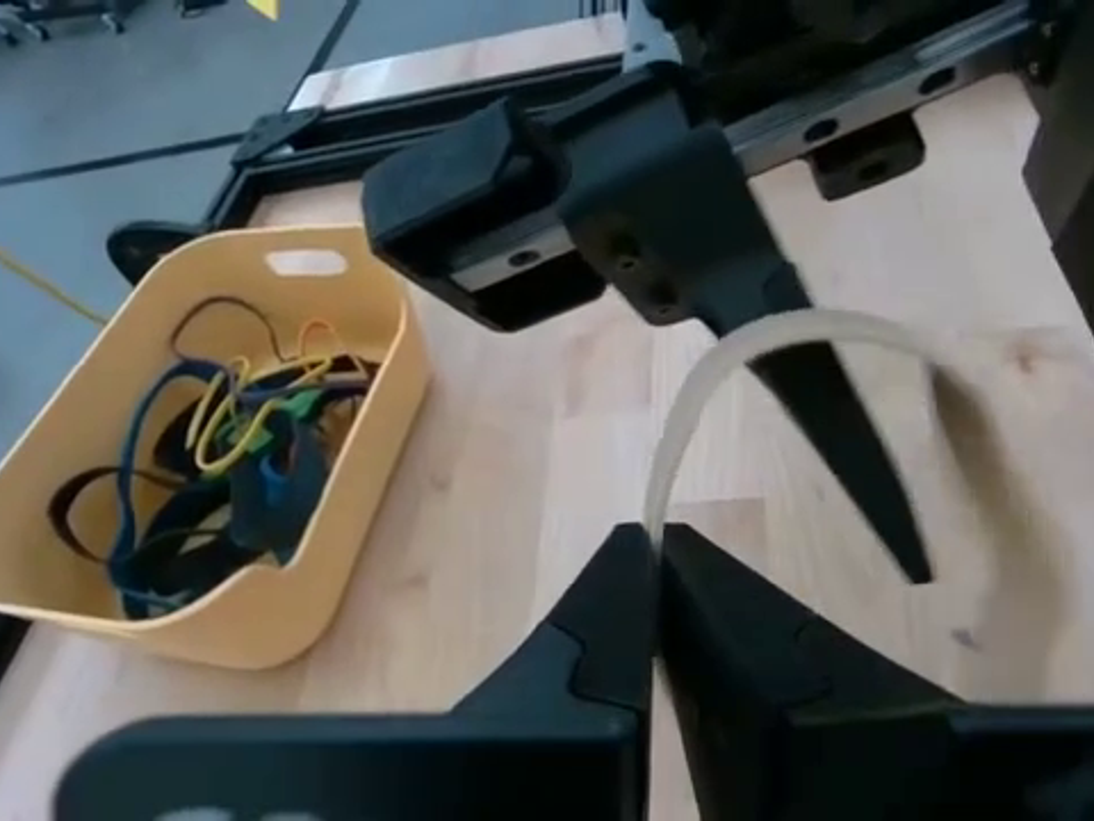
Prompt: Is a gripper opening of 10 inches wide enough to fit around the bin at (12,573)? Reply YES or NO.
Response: YES

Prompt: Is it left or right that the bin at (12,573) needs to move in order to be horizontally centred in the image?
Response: right

